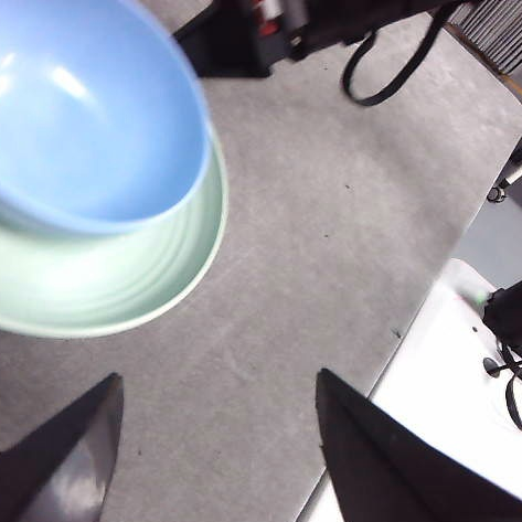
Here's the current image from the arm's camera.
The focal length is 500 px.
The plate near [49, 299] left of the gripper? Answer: Yes
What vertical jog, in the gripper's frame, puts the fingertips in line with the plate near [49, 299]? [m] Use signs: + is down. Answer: 0.045
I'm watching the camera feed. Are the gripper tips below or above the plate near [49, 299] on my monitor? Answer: Below
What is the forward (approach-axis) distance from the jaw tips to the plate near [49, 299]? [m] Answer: 0.152
